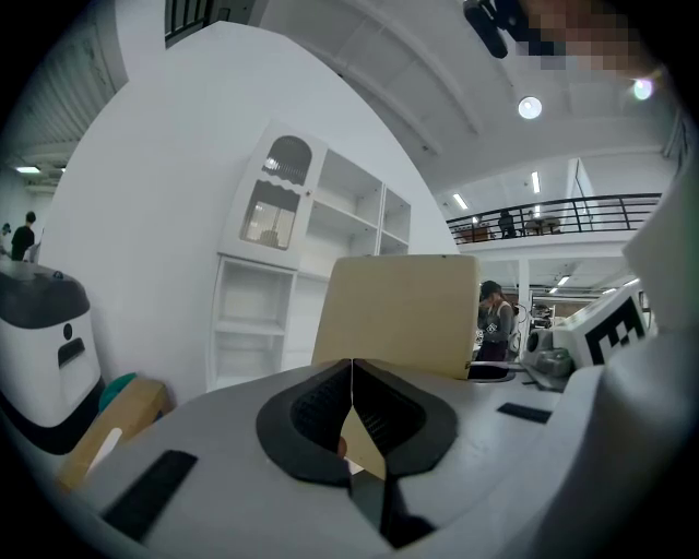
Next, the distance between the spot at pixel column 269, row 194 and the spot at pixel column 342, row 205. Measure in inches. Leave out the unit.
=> 22.4
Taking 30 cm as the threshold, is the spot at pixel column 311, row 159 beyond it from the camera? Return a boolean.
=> true
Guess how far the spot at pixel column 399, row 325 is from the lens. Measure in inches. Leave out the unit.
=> 5.6
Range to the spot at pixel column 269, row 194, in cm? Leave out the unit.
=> 55.0
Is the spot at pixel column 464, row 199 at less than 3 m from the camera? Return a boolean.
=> false
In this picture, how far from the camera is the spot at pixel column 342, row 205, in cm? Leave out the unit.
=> 103.2
